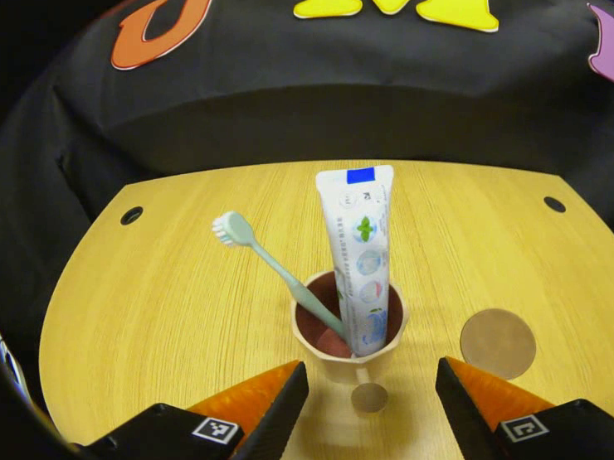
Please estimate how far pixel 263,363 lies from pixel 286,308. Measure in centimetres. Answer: 7.3 centimetres
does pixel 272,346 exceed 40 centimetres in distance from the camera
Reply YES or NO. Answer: NO
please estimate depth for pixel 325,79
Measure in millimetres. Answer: 376 millimetres
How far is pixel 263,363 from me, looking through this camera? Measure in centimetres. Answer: 23.0 centimetres
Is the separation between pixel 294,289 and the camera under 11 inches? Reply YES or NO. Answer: YES
